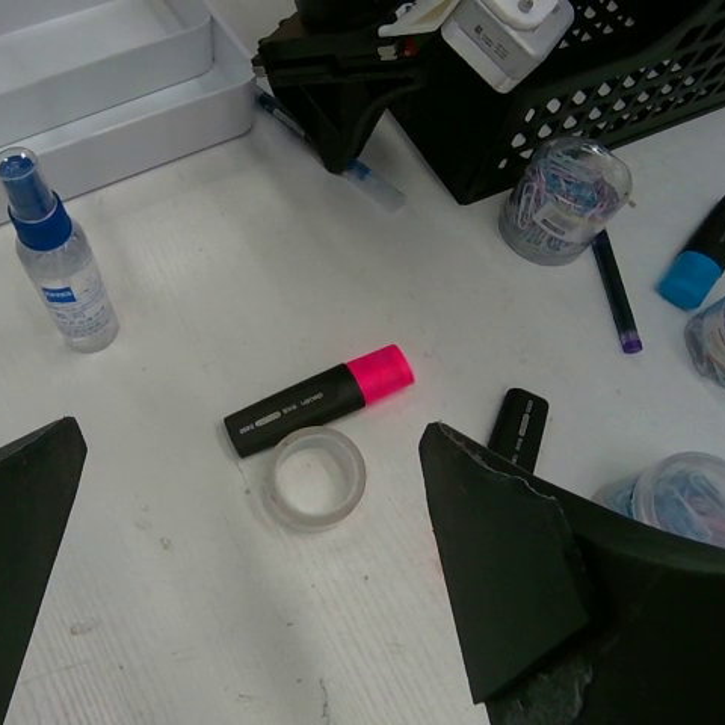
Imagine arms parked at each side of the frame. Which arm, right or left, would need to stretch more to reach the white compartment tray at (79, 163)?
right
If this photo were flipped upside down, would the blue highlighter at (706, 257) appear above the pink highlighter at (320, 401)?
no
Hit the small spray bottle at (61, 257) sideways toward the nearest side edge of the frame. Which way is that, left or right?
left
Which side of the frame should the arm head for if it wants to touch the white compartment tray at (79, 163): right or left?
left
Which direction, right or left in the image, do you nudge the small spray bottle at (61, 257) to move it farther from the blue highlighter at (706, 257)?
left
